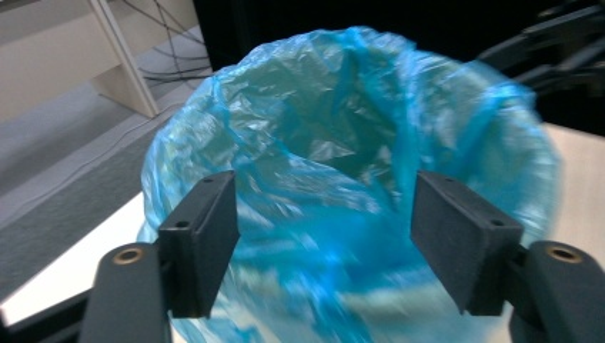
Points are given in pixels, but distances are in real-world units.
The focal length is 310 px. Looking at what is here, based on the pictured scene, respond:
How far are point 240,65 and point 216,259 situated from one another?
7.31 inches

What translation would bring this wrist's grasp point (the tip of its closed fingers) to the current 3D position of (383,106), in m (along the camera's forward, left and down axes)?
(0.145, -0.058, -0.060)

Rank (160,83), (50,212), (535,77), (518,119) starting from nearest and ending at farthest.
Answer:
1. (518,119)
2. (535,77)
3. (50,212)
4. (160,83)

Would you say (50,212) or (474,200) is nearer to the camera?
(474,200)

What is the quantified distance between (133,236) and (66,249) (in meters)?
0.992

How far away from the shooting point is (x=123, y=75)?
1481mm

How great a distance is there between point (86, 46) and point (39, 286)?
1.278 m

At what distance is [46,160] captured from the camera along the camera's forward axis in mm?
1462

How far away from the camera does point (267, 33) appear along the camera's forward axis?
141.9 centimetres

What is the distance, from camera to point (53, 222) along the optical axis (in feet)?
3.924

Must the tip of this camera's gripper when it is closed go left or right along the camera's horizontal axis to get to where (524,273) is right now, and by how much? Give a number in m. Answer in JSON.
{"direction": "right", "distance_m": 0.035}

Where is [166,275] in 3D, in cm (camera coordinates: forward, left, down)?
(6.8, 3.0, 2.3)

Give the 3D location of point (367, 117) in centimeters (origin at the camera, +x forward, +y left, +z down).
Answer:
(27.3, -5.9, -4.7)

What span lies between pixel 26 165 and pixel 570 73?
1934 mm

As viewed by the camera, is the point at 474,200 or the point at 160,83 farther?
the point at 160,83

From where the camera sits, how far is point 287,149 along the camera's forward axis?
0.253m

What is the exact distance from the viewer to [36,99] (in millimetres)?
1201

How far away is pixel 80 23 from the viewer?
1.222 m

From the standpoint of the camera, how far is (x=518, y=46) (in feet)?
0.934

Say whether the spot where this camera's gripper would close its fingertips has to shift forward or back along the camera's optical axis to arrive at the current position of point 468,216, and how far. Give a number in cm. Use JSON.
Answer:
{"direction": "back", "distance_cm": 3.9}

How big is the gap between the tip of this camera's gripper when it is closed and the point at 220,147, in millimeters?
126

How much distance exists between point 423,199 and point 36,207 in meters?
1.618

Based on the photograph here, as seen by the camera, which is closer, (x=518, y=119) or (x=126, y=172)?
(x=518, y=119)

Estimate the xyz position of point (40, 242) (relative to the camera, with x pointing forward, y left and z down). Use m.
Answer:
(1.136, 0.965, 0.264)

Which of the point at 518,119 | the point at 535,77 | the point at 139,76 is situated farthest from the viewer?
the point at 139,76

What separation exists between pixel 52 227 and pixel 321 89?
1.369 metres

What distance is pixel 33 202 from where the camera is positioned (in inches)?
50.38
